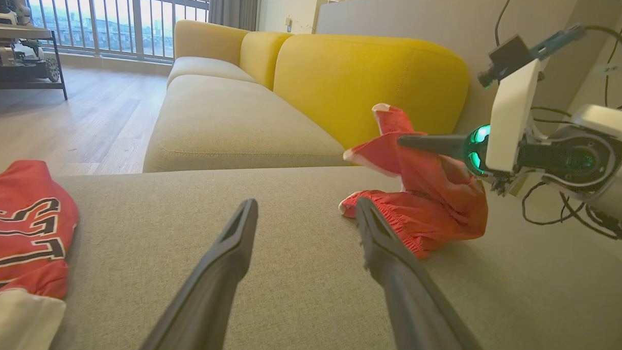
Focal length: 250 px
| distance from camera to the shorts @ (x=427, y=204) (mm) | 312 |
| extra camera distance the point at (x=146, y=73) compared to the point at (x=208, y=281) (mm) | 3101 |
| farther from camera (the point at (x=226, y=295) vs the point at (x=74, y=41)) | point at (x=74, y=41) |
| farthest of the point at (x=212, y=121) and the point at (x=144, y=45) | point at (x=144, y=45) |
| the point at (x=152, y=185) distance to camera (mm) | 355 |
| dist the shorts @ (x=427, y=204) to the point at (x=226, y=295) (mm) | 295 |
